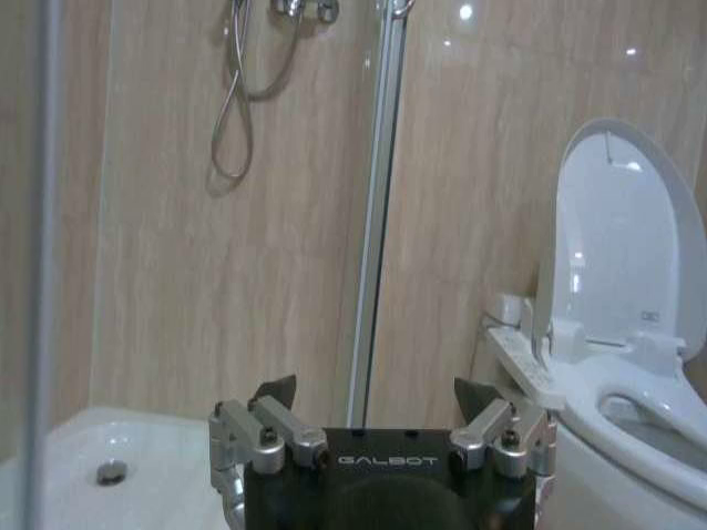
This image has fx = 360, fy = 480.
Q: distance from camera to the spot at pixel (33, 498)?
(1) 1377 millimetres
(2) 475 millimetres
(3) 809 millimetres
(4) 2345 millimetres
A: (3)
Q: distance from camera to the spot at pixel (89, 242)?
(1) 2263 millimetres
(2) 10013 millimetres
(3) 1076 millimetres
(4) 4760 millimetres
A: (3)
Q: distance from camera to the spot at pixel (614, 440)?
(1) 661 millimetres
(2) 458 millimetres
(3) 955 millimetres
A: (1)
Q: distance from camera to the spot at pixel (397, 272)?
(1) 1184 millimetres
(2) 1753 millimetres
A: (1)
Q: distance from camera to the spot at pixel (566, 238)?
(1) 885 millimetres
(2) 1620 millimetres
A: (1)
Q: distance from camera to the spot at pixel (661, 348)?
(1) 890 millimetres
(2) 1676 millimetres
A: (1)
